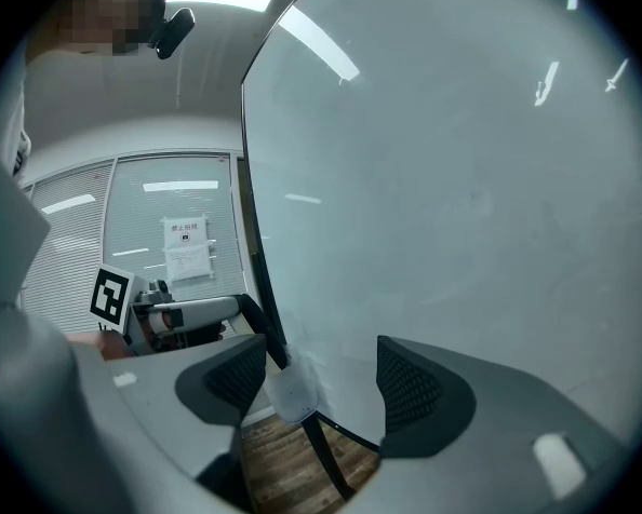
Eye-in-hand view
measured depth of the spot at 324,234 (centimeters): 16.3
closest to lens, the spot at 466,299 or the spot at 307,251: spot at 466,299
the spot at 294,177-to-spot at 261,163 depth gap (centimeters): 6.6
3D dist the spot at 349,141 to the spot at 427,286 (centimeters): 13.2
